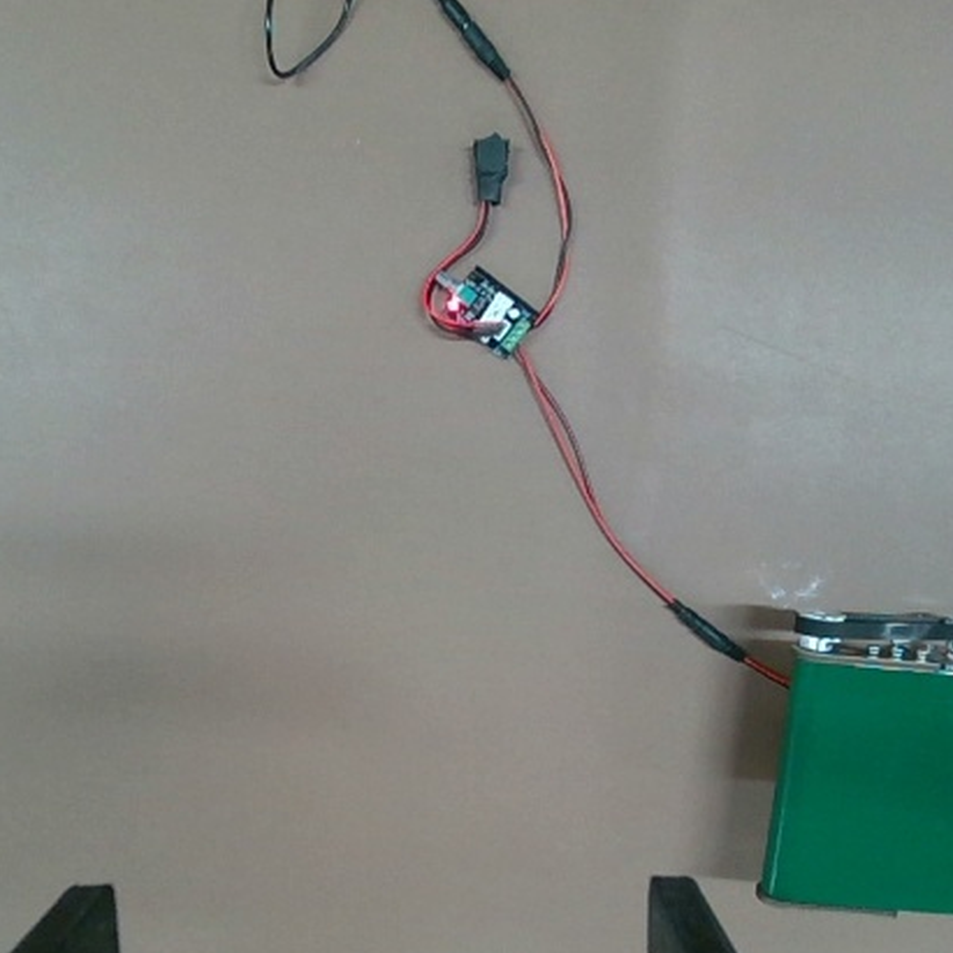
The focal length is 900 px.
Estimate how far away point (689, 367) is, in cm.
56.2
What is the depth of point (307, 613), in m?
0.588
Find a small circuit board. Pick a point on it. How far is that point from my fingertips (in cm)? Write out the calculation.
Where the fingertips would meet: at (389, 901), depth: about 16.4 cm
Small circuit board: at (481, 302), depth: about 54.6 cm
Ahead = object depth - fingertip depth = 54.6 - 16.4 = 38.2 cm
Right of the fingertips: about 3.2 cm
Down from the fingertips: about -22.0 cm
Distance = sqrt(ahead^2 + right^2 + down^2) = sqrt(38.2^2 + 3.2^2 + (-22.0)^2) = 44.2 cm
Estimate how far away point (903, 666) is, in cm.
52.0
